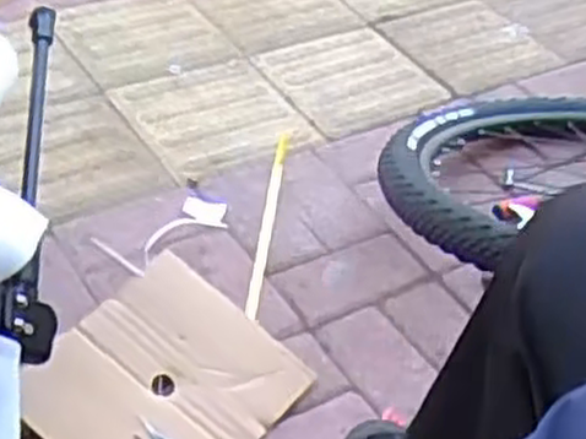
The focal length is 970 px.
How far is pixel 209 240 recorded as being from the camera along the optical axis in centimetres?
123.4

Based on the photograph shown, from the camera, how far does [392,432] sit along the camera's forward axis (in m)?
0.910

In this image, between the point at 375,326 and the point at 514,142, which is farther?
the point at 514,142

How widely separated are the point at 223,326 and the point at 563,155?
0.568 m

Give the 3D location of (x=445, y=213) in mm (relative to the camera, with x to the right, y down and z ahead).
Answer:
(160, -6, 1014)

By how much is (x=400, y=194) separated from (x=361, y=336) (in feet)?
0.582

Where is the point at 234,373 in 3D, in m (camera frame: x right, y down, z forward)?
(-0.063, 0.167, 1.052)

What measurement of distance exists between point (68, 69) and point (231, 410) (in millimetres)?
665

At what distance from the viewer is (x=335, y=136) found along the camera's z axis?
4.639 ft

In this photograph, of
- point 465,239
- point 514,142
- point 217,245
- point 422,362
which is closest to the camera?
point 465,239

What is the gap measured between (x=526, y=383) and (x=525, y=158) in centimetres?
83.1

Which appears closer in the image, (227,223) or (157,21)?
(227,223)

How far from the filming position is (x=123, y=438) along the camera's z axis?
3.202ft

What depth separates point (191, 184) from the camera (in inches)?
51.53

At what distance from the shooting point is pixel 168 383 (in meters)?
1.026

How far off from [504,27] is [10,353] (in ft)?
3.946

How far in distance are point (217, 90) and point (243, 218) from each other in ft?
0.939

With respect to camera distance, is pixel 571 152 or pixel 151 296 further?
pixel 571 152

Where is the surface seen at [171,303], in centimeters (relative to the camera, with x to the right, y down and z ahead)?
(-13.5, 9.3, 108.1)

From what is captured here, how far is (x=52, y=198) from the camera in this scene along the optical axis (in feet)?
4.097

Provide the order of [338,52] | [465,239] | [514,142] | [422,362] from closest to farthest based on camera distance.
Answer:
1. [465,239]
2. [422,362]
3. [514,142]
4. [338,52]

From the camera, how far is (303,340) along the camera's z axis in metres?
1.125

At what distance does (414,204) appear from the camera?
1.058 m
